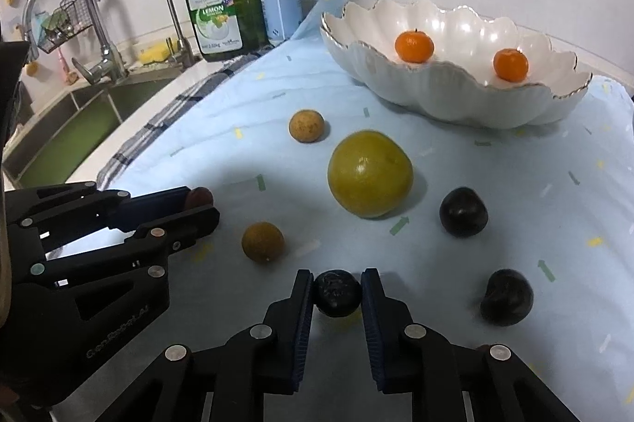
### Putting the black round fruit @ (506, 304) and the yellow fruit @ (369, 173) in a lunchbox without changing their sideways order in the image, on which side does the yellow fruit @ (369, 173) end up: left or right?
left

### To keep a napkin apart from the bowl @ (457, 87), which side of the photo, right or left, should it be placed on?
left

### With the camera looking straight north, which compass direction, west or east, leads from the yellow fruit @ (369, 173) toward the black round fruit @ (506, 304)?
east

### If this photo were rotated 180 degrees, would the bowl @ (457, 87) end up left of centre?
yes

